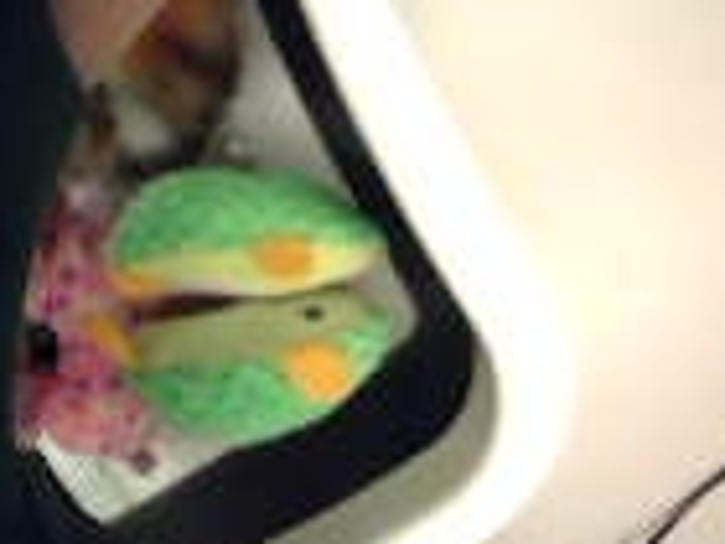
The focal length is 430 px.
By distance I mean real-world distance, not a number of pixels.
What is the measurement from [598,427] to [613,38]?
25.7 centimetres

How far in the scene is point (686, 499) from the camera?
25.3 centimetres

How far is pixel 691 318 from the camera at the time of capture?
226mm

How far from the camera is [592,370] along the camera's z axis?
23.4 centimetres

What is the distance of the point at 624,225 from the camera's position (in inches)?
8.62

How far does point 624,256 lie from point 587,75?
0.378ft

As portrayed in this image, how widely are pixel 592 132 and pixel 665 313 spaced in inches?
5.14

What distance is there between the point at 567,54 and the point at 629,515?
0.340 metres

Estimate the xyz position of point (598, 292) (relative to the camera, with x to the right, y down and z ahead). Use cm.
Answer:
(13.7, 1.7, 22.7)

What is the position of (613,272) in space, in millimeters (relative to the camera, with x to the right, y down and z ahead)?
(147, 5, 224)

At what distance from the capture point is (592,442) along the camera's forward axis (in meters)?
0.243

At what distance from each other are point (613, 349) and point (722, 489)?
0.207m

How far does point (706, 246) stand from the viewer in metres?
0.216

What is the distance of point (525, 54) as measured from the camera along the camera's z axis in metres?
0.207

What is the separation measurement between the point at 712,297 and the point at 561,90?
181mm

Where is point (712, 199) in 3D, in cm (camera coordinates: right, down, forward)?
(22.7, -3.9, 21.0)

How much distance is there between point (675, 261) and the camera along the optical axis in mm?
220

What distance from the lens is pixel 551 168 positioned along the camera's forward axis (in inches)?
8.55
